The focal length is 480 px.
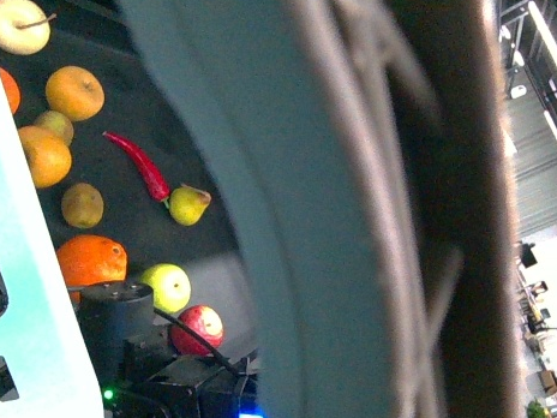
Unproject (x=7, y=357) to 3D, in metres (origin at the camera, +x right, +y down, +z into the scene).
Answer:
(-0.107, 0.059, 0.193)

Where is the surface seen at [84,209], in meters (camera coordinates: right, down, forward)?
(-0.272, 0.002, 0.695)

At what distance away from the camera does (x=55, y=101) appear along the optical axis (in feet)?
2.43

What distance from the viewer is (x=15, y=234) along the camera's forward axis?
0.18m

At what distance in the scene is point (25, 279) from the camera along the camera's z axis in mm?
186

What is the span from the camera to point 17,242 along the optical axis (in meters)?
0.18

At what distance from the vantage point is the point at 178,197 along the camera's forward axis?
0.89 m

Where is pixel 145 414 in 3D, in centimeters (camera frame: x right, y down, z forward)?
(-10.3, 16.0, 36.9)

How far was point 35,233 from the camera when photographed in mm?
188

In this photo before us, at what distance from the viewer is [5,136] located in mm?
177

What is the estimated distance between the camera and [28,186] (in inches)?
7.29

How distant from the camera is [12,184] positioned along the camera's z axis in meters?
0.18
